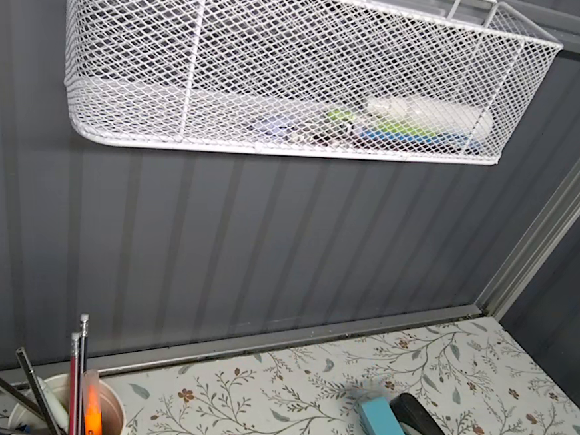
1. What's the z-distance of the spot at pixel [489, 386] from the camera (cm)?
Roughly 73.5 centimetres
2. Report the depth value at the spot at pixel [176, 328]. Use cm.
Roughly 59.6 centimetres
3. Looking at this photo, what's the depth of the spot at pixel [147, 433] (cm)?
Roughly 48.6 centimetres
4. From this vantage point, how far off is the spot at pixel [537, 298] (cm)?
Roughly 86.3 centimetres
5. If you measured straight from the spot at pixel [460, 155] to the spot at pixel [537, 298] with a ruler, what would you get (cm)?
Roughly 54.6 centimetres
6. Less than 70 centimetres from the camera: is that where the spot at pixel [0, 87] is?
Yes
